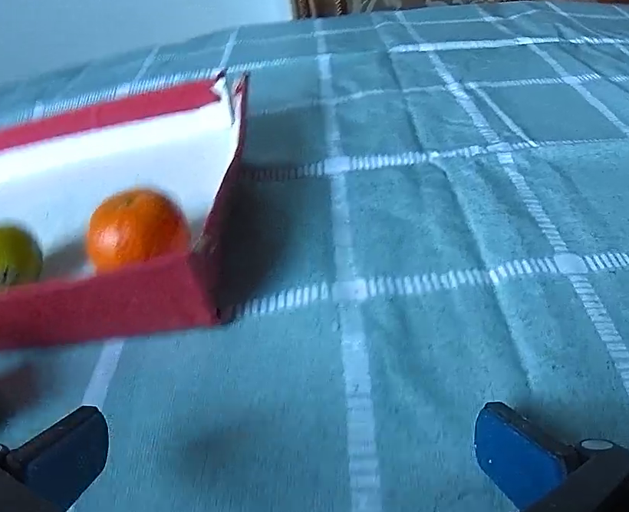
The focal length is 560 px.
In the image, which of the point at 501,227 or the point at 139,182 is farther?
the point at 139,182

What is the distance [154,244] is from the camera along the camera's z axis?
0.717ft

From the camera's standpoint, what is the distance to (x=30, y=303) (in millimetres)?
193

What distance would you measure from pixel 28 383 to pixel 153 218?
8.1 cm

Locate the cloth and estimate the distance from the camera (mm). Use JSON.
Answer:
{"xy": [529, 224], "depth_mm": 237}

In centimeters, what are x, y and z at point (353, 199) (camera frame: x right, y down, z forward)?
(1.8, -2.7, 27.2)

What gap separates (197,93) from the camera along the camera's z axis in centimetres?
34.8

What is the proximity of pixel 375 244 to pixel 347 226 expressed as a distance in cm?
1.9

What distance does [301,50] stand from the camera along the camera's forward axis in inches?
20.11

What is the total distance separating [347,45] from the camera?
50.8cm

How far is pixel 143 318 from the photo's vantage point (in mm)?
204

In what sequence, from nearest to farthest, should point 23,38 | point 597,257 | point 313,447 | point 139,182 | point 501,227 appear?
1. point 313,447
2. point 597,257
3. point 501,227
4. point 139,182
5. point 23,38

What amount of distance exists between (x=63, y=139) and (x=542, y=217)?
295mm

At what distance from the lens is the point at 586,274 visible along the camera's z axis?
0.21 meters

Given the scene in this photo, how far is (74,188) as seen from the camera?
1.062 ft

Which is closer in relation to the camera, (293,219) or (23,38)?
(293,219)

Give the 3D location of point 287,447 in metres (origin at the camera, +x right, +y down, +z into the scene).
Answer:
(-0.008, 0.056, 0.162)

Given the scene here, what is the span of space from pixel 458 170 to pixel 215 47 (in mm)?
377
